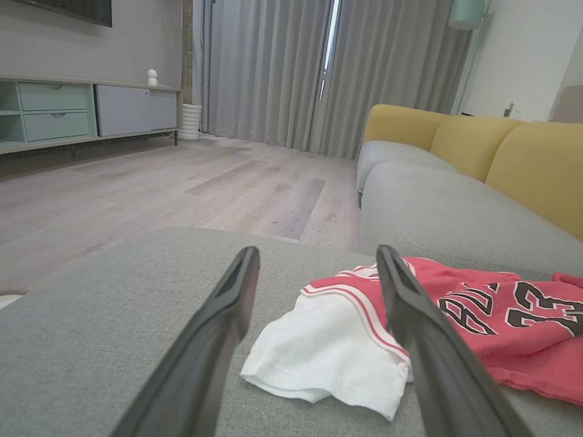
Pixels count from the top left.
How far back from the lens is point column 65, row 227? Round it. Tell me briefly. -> I'd say 1.2 m.
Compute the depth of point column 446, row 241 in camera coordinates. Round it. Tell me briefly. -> Approximately 0.6 m.
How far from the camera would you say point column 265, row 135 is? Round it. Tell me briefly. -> Depth: 3.7 m.
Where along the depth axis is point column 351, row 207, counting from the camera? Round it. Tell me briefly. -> The camera is 1.8 m from point column 351, row 207.
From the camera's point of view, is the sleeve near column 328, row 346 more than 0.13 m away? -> Yes
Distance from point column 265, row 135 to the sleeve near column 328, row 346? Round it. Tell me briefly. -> My estimate is 3.7 m.
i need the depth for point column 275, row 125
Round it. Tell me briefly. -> Roughly 3.7 m from the viewpoint.
